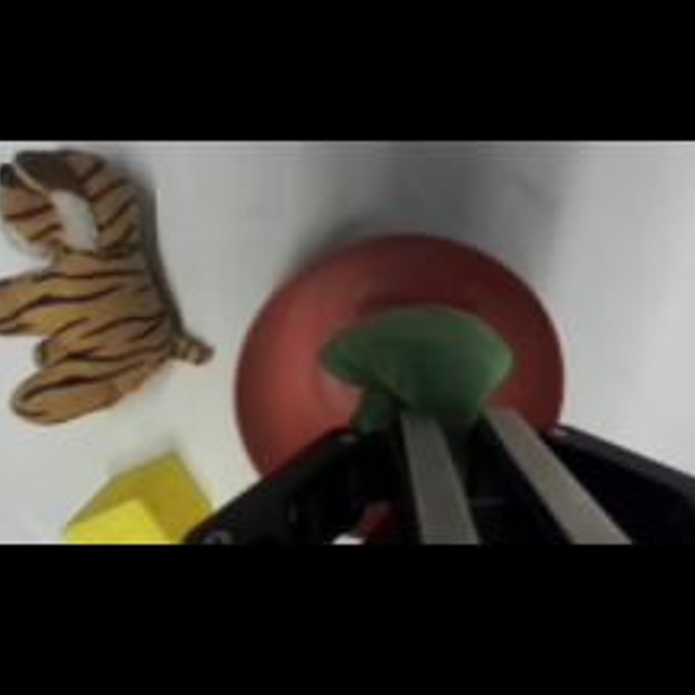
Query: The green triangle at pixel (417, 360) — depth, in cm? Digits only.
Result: 13
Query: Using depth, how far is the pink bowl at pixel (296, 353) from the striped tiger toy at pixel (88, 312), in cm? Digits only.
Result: 11
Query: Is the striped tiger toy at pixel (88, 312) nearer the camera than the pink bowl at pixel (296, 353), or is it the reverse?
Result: striped tiger toy
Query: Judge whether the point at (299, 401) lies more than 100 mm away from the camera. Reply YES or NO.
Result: YES
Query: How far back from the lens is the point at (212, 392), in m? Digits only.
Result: 0.26
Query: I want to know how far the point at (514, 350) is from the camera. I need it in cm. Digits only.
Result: 22
